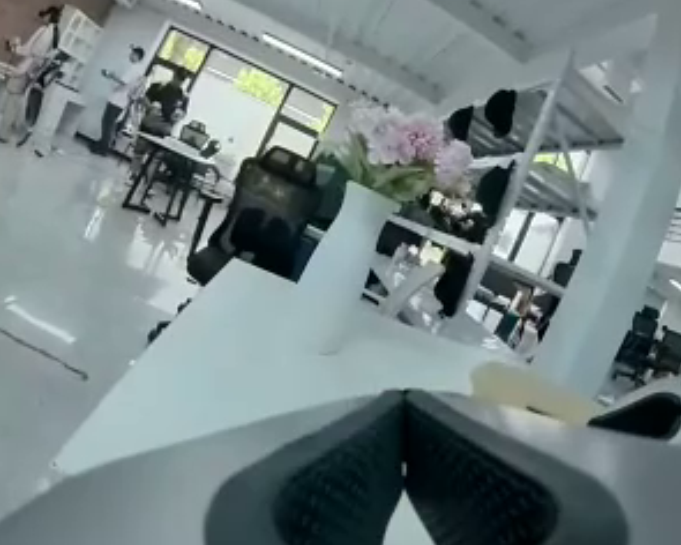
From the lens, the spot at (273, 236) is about 198cm away.
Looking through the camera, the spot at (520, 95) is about 143cm away.
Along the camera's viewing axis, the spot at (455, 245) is 151cm out.
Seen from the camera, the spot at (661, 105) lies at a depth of 100cm.
